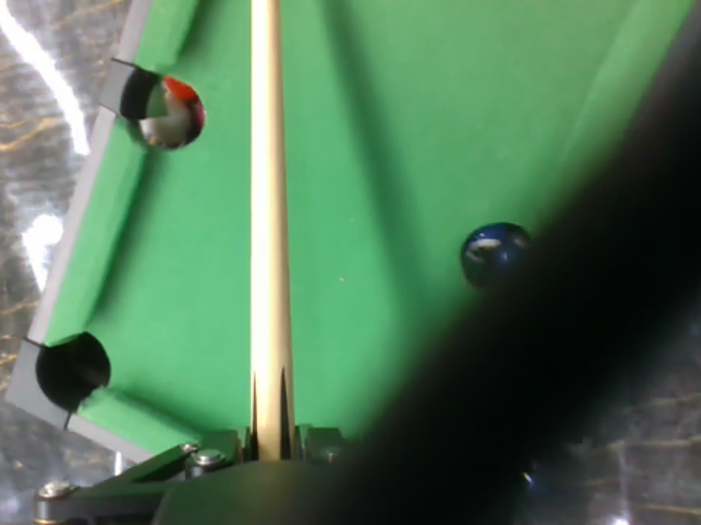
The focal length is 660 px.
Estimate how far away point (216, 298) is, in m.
0.34
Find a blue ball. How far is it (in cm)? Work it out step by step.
Location: (494, 247)
Opposite edges: (463, 267), (526, 233)
Span in the image = sqrt((526 - 463)^2 + (267 - 233)^2) = 72 px
Physical span ≈ 3.2 cm
Depth = focal length * physical span / span in the image = 660 * 3.2 / 72 = 29.3 cm
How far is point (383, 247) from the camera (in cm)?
31.6
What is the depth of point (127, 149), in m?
0.32
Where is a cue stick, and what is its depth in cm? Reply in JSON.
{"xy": [270, 311], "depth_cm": 17.5}
